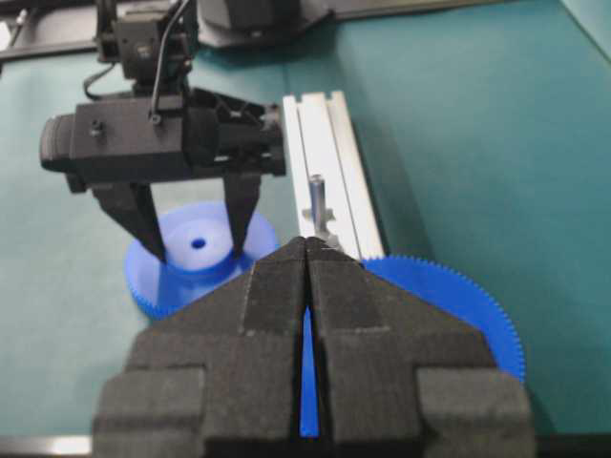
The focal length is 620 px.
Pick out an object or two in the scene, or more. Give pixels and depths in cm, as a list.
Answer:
- short silver metal shaft (317, 197): 48.2 cm

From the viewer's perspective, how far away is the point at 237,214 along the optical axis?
448 millimetres

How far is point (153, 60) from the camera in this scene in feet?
1.29

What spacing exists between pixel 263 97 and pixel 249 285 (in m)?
0.60

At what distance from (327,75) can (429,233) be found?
0.893ft

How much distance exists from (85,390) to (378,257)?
22.9cm

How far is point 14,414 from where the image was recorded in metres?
0.43

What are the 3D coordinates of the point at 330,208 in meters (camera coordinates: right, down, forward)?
(0.024, -0.025, 0.523)

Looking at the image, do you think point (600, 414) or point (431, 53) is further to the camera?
point (431, 53)

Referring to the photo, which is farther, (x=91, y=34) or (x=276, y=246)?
(x=91, y=34)

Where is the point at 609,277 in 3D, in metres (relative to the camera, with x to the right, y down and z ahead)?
(0.235, 0.030, 0.474)

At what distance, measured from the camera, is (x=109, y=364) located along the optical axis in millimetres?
454

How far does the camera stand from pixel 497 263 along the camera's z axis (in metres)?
0.49

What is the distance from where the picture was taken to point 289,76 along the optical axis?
2.349 feet

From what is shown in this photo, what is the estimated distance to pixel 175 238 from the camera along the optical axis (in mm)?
505

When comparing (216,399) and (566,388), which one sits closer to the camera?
(216,399)

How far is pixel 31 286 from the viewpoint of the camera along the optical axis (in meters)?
0.51

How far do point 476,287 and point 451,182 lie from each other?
0.554 feet
